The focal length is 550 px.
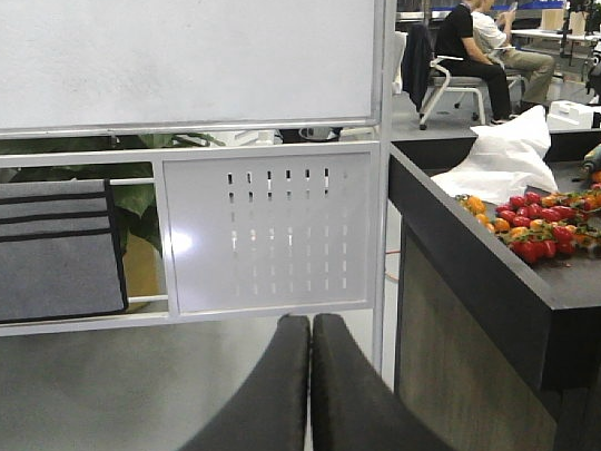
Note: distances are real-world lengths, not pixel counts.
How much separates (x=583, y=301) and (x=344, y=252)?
2.145 feet

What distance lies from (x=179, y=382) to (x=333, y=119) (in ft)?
3.19

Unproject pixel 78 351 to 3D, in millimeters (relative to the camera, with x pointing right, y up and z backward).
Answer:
(-718, -407, -1813)

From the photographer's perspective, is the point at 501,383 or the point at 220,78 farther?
the point at 220,78

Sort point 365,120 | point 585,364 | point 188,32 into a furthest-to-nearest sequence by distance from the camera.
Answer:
point 365,120, point 188,32, point 585,364

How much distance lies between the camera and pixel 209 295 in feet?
3.94

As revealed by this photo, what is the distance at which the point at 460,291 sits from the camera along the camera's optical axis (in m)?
0.81

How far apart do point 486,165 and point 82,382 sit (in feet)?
4.23

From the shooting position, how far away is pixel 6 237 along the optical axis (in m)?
1.08

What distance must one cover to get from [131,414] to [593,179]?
4.194ft

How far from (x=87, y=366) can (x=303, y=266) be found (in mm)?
922

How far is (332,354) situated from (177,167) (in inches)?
40.58

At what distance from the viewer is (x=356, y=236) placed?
1182 mm

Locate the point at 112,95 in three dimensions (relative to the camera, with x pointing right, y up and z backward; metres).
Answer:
(-0.345, 0.240, -1.021)

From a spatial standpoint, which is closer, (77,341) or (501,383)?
(501,383)

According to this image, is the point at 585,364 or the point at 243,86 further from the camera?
the point at 243,86

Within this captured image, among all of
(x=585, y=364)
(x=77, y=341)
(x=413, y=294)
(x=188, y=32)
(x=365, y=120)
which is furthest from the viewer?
(x=77, y=341)

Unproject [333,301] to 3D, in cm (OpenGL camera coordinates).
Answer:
(7.3, -17.0, -123.6)

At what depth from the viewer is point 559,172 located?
119.5cm

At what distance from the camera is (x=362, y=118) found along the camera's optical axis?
42.70 inches

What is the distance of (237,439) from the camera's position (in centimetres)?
7.2

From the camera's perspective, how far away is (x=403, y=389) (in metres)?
1.29

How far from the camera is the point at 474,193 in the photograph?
1056mm
